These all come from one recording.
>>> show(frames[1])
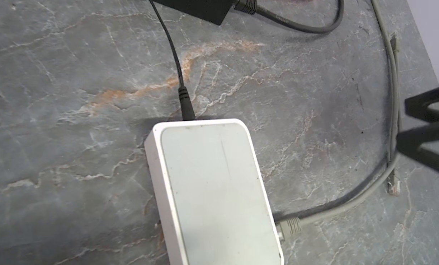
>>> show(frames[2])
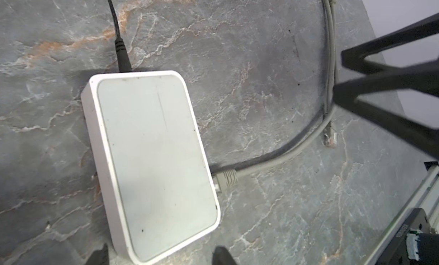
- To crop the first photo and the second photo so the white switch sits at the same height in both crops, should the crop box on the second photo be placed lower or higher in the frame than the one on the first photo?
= higher
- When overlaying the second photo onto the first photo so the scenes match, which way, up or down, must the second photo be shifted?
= down
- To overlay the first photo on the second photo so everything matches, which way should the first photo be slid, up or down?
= up
